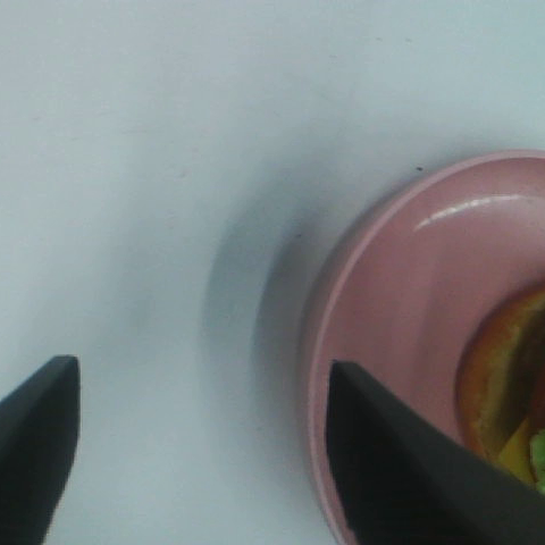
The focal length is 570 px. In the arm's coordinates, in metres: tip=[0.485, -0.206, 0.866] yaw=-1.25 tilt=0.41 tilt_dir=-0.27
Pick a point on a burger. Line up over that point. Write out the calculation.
Burger: pixel (513, 396)
Where the gripper would land: (144, 327)
Error right in the picture ≈ 0.151 m
Error up in the picture ≈ -0.031 m
Picture right, in the arm's axes = (cos(yaw), sin(yaw)) = (cos(-1.25), sin(-1.25)) = (0.315, -0.949)
Picture up, in the arm's axes = (-sin(yaw), cos(yaw)) = (0.949, 0.315)
Move = error right × picture right + error up × picture up = 0.151 × (0.315, -0.949) + (-0.031) × (0.949, 0.315) = (0.018, -0.153) m
Goal = tip + move = (0.485, -0.206) + (0.018, -0.153) = (0.503, -0.359) m
Distance to move = √(0.018² + (-0.153)²) = 0.154 m
Lined up before moving (within 0.02 m)? 0.154 ≥ 0.02, so no
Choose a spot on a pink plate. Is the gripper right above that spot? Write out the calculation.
Pink plate: pixel (478, 232)
Where the gripper would land: (144, 327)
Error right in the picture ≈ 0.143 m
Error up in the picture ≈ 0.037 m
Picture right, in the arm's axes = (cos(yaw), sin(yaw)) = (cos(-1.25), sin(-1.25)) = (0.315, -0.949)
Picture up, in the arm's axes = (-sin(yaw), cos(yaw)) = (0.949, 0.315)
Move = error right × picture right + error up × picture up = 0.143 × (0.315, -0.949) + 0.037 × (0.949, 0.315) = (0.080, -0.124) m
Goal = tip + move = (0.485, -0.206) + (0.080, -0.124) = (0.565, -0.330) m
Distance to move = √(0.080² + (-0.124)²) = 0.148 m
Lined up (within 0.02 m)? 0.148 ≥ 0.02, so no
